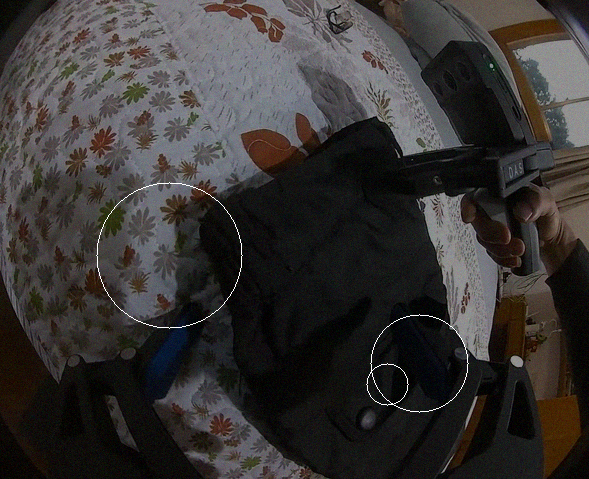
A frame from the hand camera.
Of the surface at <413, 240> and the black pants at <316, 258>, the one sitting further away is the surface at <413, 240>.
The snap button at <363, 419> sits ten centimetres from the camera.
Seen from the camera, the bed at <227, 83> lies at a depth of eleven centimetres.
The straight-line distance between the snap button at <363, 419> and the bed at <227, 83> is twenty-two centimetres.
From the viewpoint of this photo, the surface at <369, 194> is twelve centimetres away.
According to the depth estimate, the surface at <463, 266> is forty-eight centimetres from the camera.
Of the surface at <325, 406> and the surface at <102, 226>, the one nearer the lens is the surface at <102, 226>.
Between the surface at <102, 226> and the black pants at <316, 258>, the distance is nine centimetres.
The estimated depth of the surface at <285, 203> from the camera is nine centimetres.
